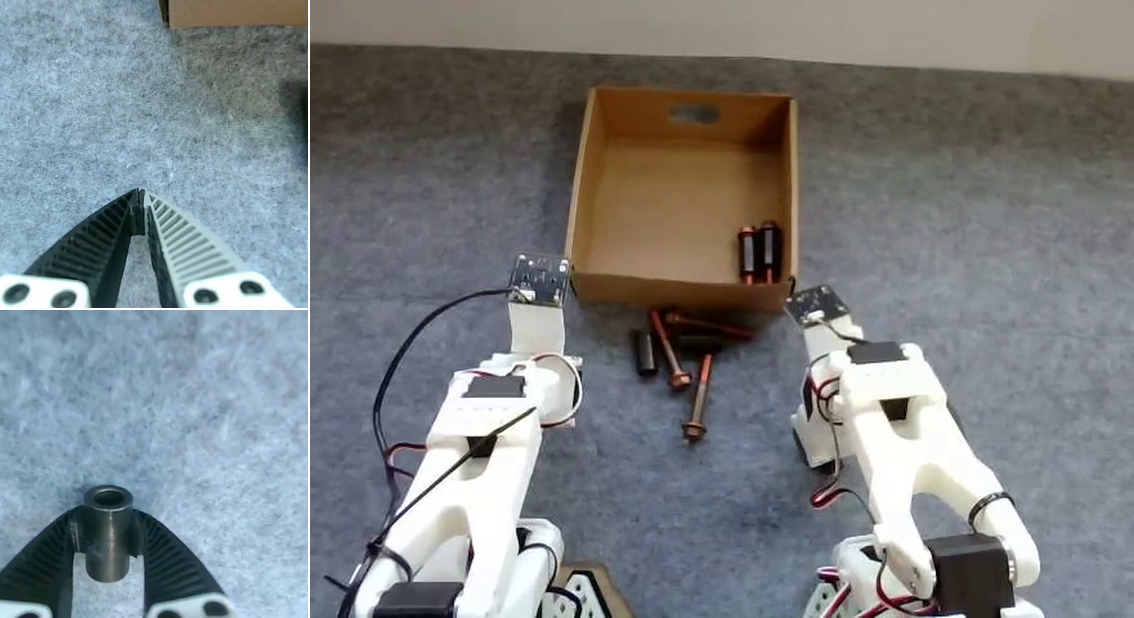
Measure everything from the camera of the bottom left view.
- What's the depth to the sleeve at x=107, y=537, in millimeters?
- Approximately 105 mm.
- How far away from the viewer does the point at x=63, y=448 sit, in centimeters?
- Approximately 10.5 cm.
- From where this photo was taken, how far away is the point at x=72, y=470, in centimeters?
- Approximately 10.9 cm.
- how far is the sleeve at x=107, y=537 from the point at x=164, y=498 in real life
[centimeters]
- Approximately 2.7 cm.
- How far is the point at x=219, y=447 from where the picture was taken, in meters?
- Approximately 0.105 m.
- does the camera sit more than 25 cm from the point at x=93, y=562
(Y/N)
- N.
